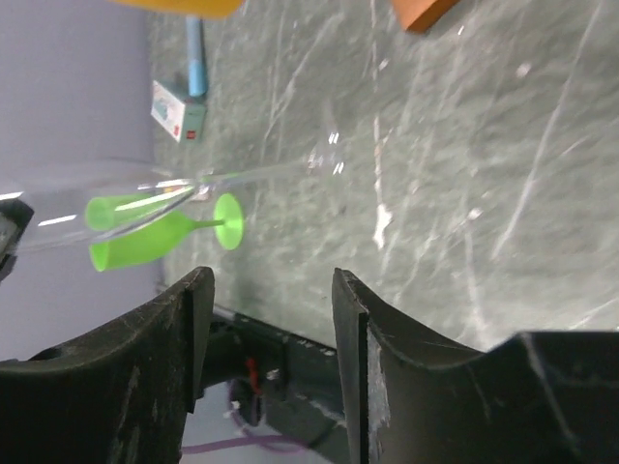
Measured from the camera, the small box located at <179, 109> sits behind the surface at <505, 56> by 29.5 cm.
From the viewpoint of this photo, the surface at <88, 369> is 6.0 cm away.
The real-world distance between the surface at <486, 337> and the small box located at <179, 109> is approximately 46.8 cm.
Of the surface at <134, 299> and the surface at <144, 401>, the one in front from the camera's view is the surface at <144, 401>.
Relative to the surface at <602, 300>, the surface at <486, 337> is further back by 5.5 cm.
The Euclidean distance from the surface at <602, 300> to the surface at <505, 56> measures 15.6 cm.
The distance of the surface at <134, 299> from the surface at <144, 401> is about 73.7 cm.
